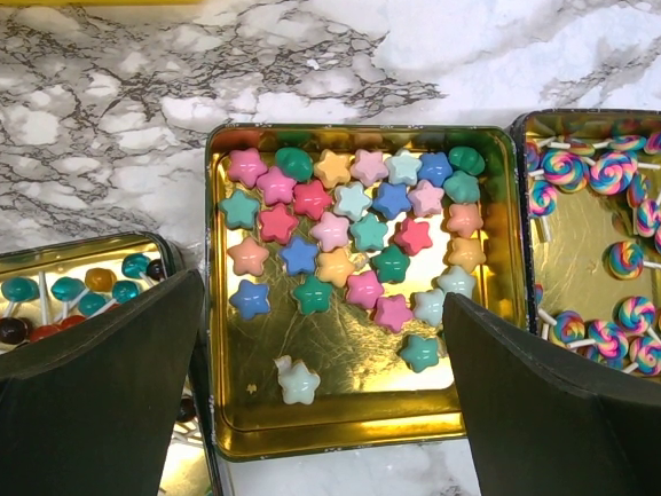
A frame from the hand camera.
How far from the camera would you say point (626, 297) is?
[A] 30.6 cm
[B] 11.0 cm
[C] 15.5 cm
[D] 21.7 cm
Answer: [A] 30.6 cm
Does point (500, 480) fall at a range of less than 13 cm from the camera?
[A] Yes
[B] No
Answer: [A] Yes
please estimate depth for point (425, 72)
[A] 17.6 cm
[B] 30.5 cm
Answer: [B] 30.5 cm
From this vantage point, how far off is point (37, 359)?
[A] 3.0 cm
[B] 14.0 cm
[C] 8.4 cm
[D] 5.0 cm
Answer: [C] 8.4 cm
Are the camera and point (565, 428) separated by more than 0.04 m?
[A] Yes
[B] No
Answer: [A] Yes
